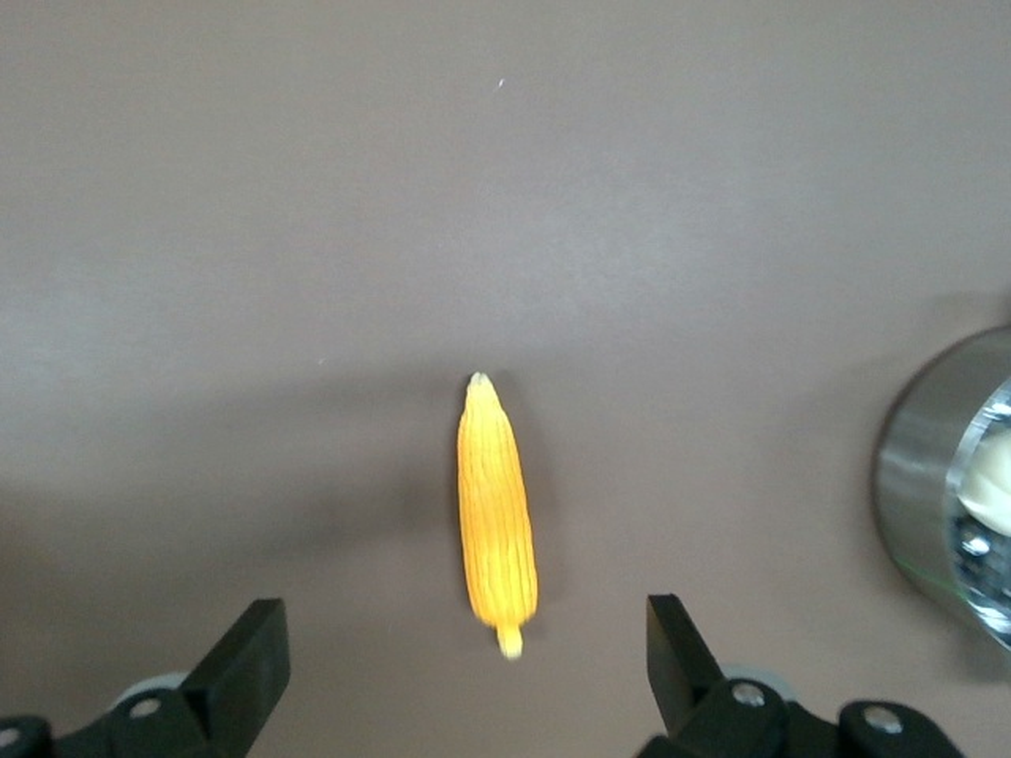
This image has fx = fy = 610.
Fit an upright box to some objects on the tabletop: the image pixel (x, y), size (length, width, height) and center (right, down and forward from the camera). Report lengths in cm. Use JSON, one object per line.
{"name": "yellow corn cob", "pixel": [496, 534], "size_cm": [19.7, 4.7, 5.0], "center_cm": [-0.6, 9.8, 43.2]}

